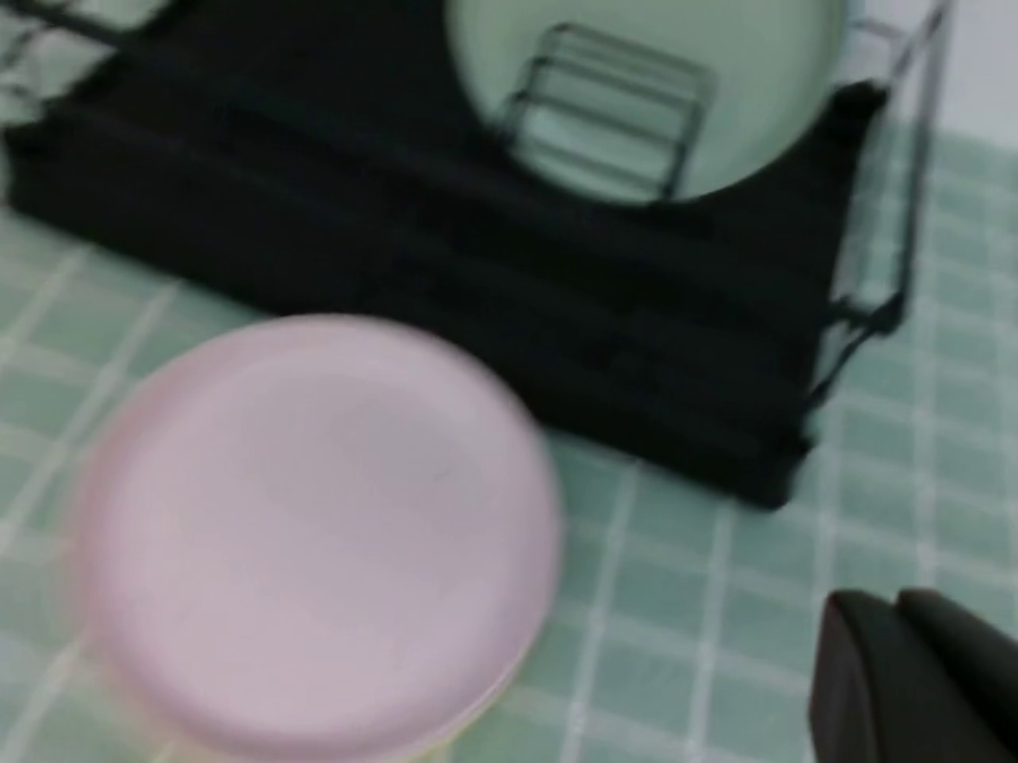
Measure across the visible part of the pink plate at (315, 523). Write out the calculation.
Real span ≈ 19.4 cm
Edge pixels: (73, 539), (560, 539)
Span in pixels = 560 - 73 = 487 px
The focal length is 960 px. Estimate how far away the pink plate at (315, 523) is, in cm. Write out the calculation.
Depth = focal length × real span / span in pixels = 960 × 19.4 / 487 = 38.2 cm
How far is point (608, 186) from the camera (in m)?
0.508
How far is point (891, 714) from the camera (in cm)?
8.6
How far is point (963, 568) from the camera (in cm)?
46.9
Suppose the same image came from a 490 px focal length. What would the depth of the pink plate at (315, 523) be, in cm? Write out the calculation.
Depth = focal length × real span / span in pixels = 490 × 19.4 / 487 = 19.5 cm
